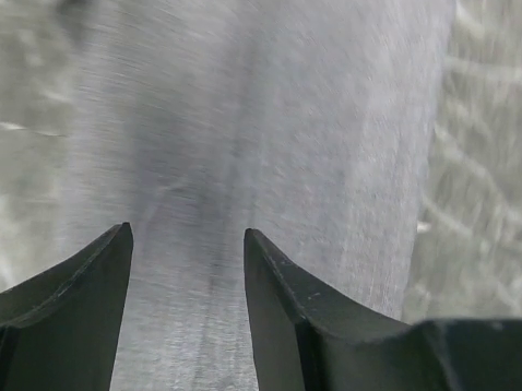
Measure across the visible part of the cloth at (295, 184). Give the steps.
Actual span ≈ 17.0 cm
Edge pixels: (65, 183), (421, 186)
Span in pixels = √((421 - 65)² + (186 - 183)²) = 356 px
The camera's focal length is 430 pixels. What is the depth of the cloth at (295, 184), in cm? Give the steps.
Depth = focal length × actual span / span in pixels = 430 × 17.0 / 356 = 20.5 cm
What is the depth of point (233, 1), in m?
0.196
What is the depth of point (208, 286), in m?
0.203
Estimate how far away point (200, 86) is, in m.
0.197
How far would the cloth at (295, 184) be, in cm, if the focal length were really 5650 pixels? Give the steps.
Depth = focal length × actual span / span in pixels = 5650 × 17.0 / 356 = 269.8 cm
